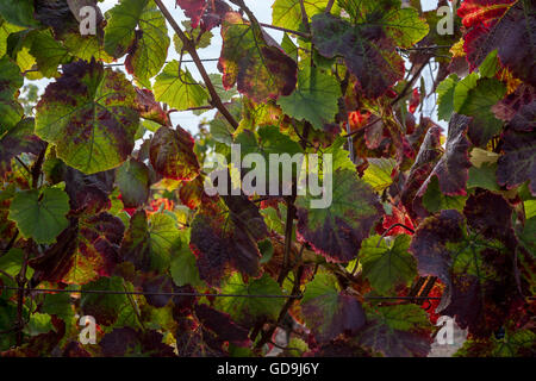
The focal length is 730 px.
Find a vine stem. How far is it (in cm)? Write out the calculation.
Pixel: (20, 295)
Edge pixels: (17, 345), (30, 241)
Size in pixels = √((30 - 17)² + (345 - 241)²) = 105 px
Actual size ≈ 14.3 cm
Distance from the camera = focal length · actual size / size in pixels = 730 · 14.3 / 105 = 99.4 cm
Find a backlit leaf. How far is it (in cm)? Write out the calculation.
Pixel: (88, 117)
Edge pixels: (76, 62), (101, 170)
Size in pixels = √((101 - 76)² + (170 - 62)²) = 111 px
Actual size ≈ 13.7 cm
Distance from the camera = focal length · actual size / size in pixels = 730 · 13.7 / 111 = 90.1 cm
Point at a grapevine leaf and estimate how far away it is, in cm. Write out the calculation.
Pixel: (472, 262)
Edge pixels: (467, 201), (486, 336)
Size in pixels = √((486 - 467)² + (336 - 201)²) = 136 px
Actual size ≈ 15.5 cm
Distance from the camera = focal length · actual size / size in pixels = 730 · 15.5 / 136 = 83.2 cm
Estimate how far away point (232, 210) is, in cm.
89.7
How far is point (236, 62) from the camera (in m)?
0.888
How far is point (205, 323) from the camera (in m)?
0.917
